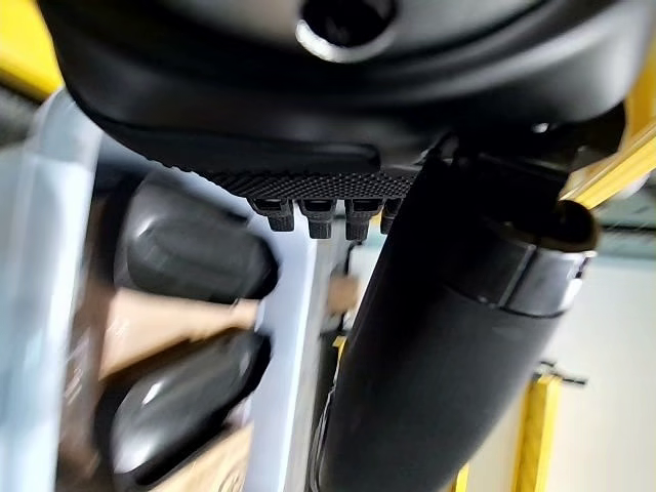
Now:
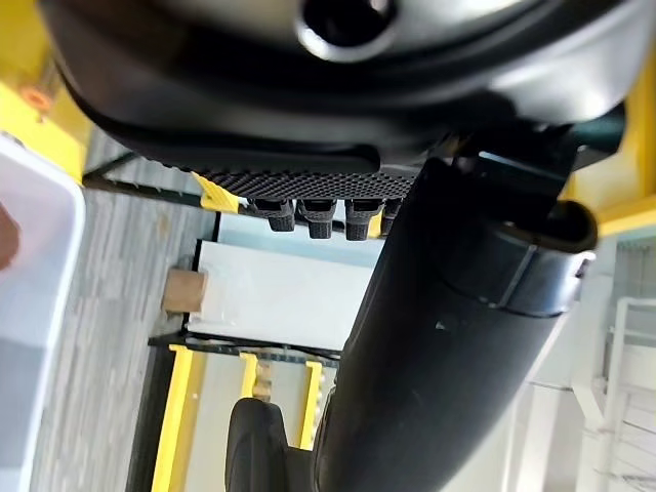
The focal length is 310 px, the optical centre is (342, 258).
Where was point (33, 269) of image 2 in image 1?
[287, 281]
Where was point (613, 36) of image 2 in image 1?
on the gripper
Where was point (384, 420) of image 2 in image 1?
on the gripper
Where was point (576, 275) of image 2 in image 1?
on the gripper
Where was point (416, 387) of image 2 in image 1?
on the gripper
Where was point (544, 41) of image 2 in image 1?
on the gripper
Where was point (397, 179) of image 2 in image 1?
on the gripper
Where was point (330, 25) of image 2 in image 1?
on the gripper
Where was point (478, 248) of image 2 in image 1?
on the gripper
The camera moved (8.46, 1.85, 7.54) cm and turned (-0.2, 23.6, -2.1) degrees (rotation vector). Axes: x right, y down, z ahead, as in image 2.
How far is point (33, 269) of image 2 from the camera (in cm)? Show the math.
In image 1: (287, 281)
Lens distortion: small
Corrected for the turn = (287, 281) rotated by (0.2, -23.6, 2.1) degrees = (135, 279)
Shift in x = 135 - 33 = 102 px
Pixels from centre = 135 - 342 = -207 px
Depth = (focal length * move right - pixels from centre * move ahead) / shift = (310 * 8.46 - (-207) * 7.54) / 102 = (2622.6 - (-1560.78)) / 102 = 4183.38 / 102 = 41.0 cm
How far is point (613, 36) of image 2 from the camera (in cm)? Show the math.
In image 1: it moves with the camera, so can't triangulate
Estimated depth ≈ 3.5 cm
